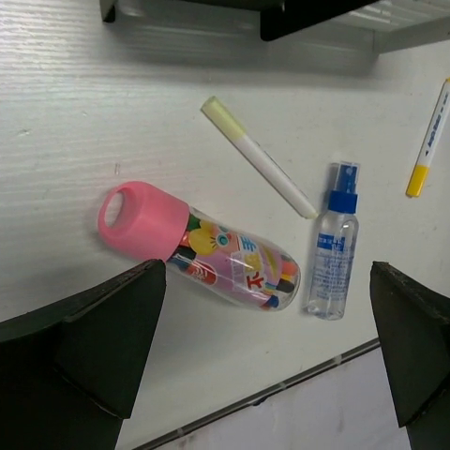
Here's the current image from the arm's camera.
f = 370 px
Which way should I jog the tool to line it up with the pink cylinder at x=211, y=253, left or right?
Left.
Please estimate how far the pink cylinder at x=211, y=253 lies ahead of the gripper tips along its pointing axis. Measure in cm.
Approx. 4.6 cm.
